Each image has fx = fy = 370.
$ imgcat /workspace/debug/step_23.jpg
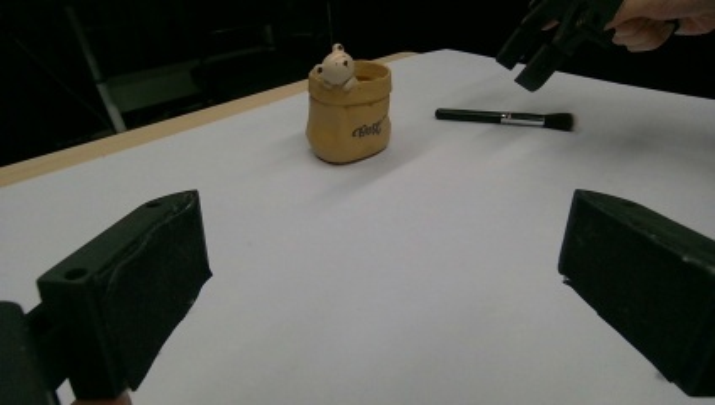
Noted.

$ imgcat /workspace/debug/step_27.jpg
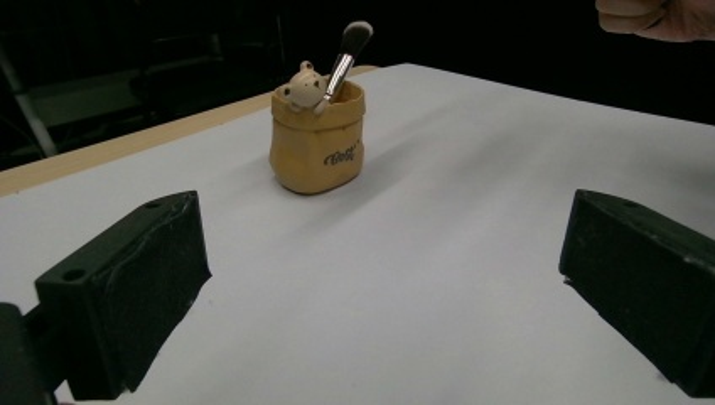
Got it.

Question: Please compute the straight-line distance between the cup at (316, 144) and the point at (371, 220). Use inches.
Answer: That's roughly 3 in.

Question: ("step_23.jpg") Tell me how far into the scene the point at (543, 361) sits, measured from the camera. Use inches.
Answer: I'd say 7 in.

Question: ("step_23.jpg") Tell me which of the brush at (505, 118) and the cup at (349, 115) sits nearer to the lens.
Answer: Going with the cup.

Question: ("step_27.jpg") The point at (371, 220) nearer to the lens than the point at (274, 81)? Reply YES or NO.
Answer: YES.

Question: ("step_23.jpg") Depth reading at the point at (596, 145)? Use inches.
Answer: Around 15 in.

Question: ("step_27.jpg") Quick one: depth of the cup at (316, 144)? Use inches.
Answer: Maybe 11 in.

